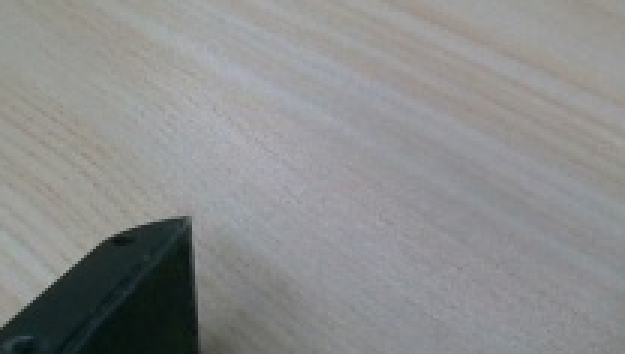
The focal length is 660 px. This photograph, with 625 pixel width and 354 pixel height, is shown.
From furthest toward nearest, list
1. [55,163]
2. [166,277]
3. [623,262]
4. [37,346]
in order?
[55,163] → [623,262] → [166,277] → [37,346]

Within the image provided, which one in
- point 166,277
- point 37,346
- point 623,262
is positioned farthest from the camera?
point 623,262

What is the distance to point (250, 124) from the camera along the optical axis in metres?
0.128

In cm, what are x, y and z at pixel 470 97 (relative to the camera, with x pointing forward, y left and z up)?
(12.6, -3.1, 1.6)

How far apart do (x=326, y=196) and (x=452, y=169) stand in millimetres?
24

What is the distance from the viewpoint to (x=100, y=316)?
0.066 meters

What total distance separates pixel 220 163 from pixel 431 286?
4.5 cm

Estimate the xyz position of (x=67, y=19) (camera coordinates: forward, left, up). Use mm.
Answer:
(147, 51, 33)

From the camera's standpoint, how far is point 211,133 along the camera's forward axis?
0.127 metres

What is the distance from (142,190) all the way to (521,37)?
0.081 metres

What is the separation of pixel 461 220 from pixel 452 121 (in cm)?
2.1

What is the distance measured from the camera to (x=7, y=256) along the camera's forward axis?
0.386ft

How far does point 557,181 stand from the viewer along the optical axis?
0.115 meters

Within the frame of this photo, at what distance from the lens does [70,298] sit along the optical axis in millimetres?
68

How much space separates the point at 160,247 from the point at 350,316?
38 mm

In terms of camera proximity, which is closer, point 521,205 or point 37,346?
point 37,346

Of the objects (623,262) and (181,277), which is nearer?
(181,277)

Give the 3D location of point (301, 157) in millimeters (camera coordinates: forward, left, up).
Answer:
(123, 2, 4)

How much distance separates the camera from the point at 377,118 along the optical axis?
0.126m

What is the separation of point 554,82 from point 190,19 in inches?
3.02

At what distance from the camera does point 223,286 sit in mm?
111

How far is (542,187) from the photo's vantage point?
11.5cm

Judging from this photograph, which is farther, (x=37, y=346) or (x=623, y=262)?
(x=623, y=262)
